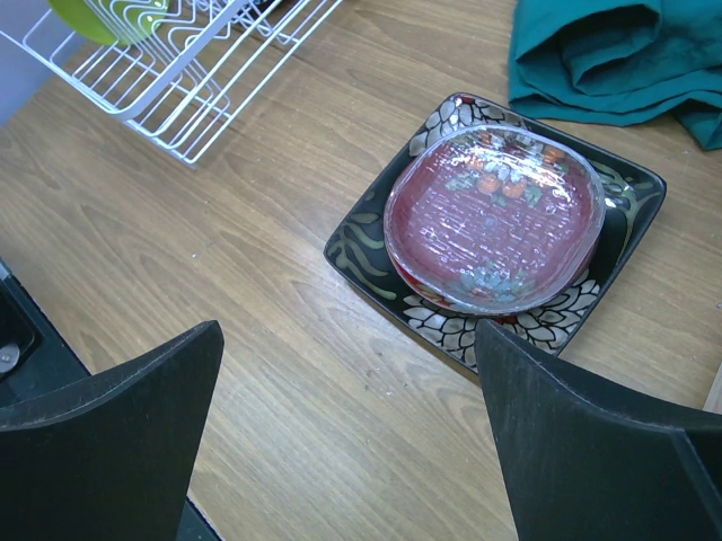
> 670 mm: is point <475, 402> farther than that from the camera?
No
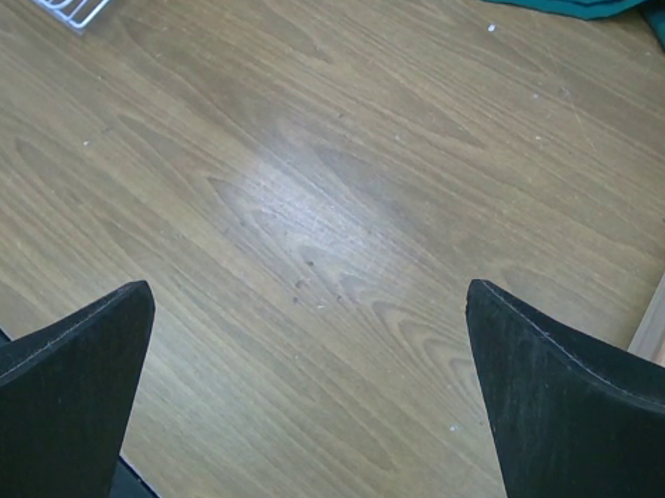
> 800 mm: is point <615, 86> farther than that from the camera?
No
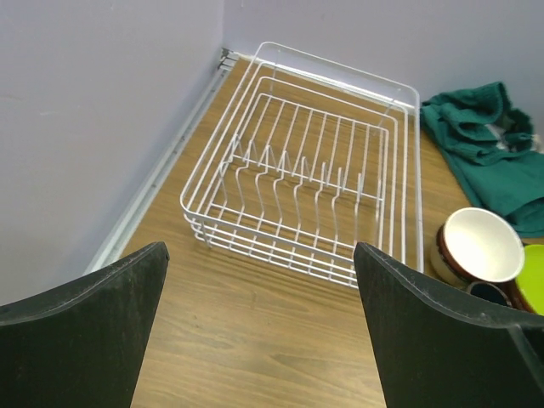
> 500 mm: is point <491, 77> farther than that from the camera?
Yes
